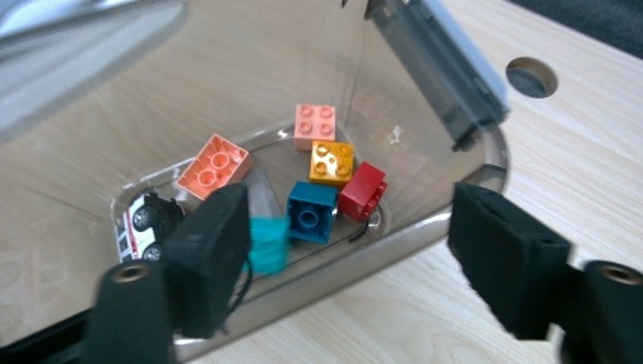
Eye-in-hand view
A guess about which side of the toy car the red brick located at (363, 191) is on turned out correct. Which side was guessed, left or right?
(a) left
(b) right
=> b
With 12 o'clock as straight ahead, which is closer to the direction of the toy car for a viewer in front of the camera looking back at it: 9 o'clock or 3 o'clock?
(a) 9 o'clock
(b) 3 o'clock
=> b
